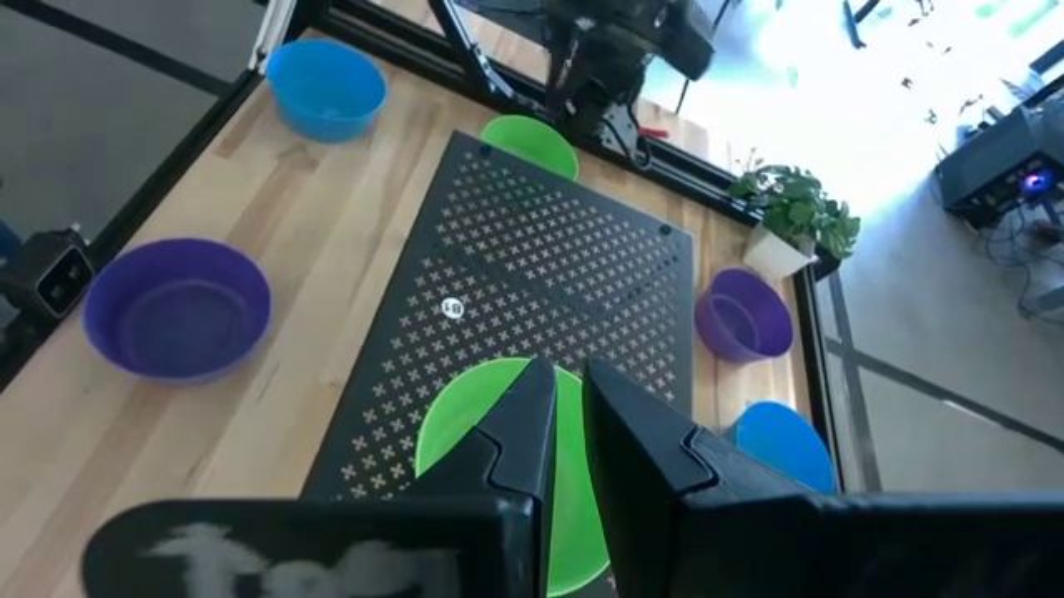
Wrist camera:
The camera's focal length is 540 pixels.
Let's figure out how wide the blue mini bowl seen at (330, 90) is. [inches] 4.5
Next: the small round white sticker or the lime green bowl seen at (522, 135), which is closer to the camera? small round white sticker
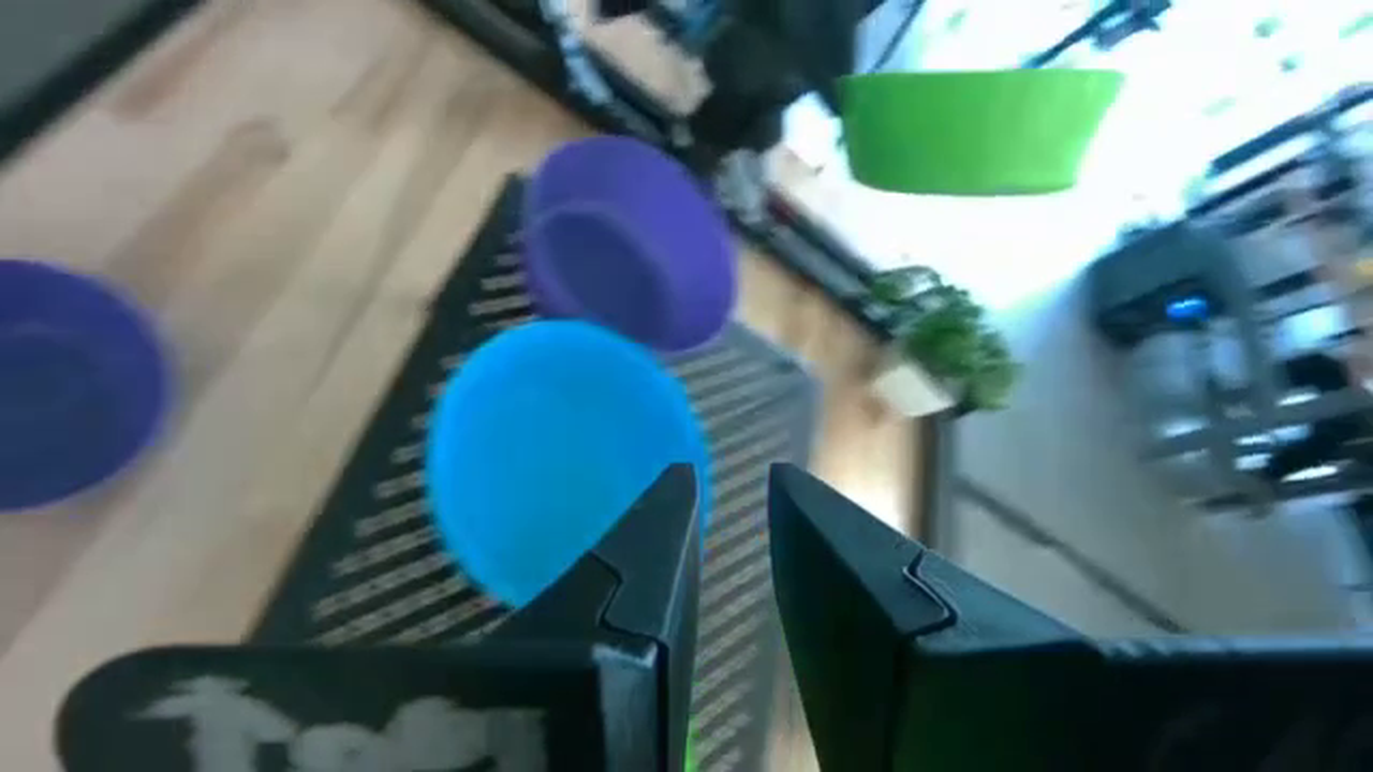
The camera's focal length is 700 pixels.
Let's figure out how wide the lime green bowl seen at (951, 131) is. [inches] 1.7
Next: the blue bowl seen at (565, 421) or the lime green bowl seen at (951, 131), which is closer to the camera? lime green bowl
